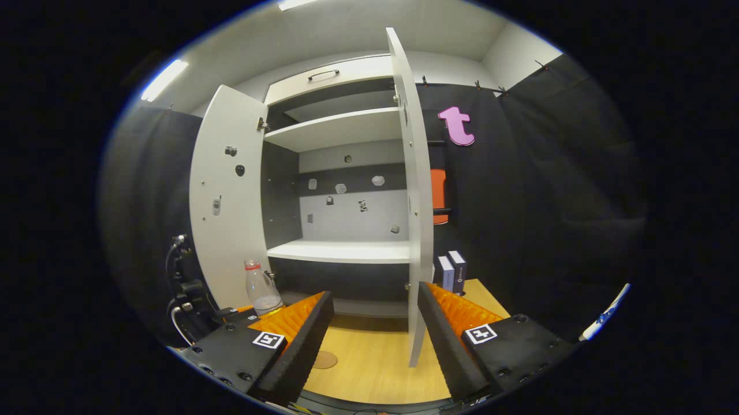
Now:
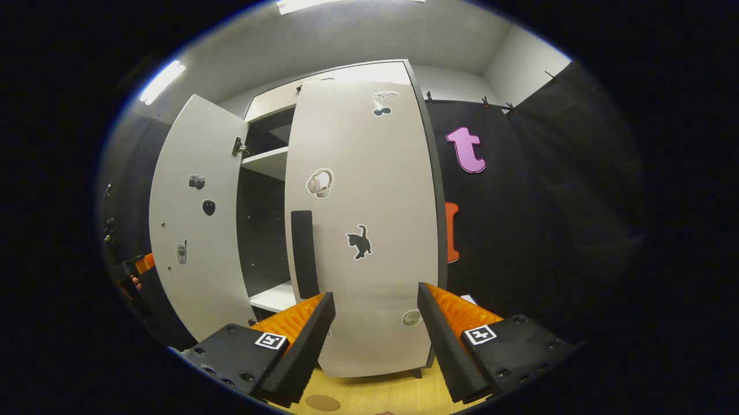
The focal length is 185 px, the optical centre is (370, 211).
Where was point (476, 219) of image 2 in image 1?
[464, 187]
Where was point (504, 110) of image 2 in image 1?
[496, 93]
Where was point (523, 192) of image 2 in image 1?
[510, 165]
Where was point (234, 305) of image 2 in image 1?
[254, 256]
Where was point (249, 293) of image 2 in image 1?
[267, 246]
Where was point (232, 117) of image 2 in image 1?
[254, 101]
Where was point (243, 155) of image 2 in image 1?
[265, 131]
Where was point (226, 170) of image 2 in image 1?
[253, 142]
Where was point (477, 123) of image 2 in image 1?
[468, 103]
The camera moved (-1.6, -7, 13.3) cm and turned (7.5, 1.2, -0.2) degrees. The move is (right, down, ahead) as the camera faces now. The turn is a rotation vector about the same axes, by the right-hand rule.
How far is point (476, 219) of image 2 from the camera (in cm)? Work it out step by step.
In image 1: (464, 187)
Lens distortion: too large to triangulate
Estimated depth ≈ 74.0 cm
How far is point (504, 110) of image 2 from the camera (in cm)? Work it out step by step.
In image 1: (496, 93)
Lens distortion: too large to triangulate
Estimated depth ≈ 78.1 cm
